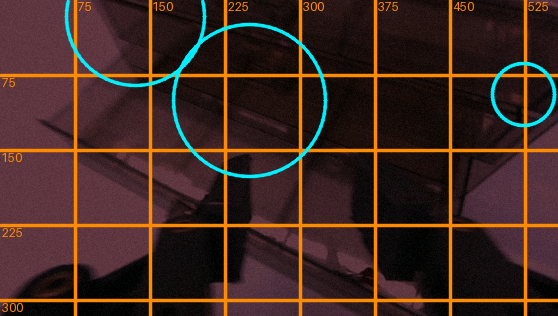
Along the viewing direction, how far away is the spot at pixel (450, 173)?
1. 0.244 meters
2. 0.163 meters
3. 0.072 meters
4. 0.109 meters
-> 2.
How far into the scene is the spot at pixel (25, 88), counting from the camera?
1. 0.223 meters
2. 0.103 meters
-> 1.
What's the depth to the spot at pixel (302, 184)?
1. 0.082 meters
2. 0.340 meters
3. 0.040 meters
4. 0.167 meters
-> 4.
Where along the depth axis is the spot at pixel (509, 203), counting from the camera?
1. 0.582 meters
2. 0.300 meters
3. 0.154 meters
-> 3.
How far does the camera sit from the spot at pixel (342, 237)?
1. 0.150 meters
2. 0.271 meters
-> 1.
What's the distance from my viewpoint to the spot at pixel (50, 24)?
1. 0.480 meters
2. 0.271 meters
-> 2.
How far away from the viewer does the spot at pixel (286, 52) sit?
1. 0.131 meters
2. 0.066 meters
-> 1.
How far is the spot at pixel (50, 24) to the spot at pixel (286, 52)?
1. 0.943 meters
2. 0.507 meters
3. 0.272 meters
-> 3.
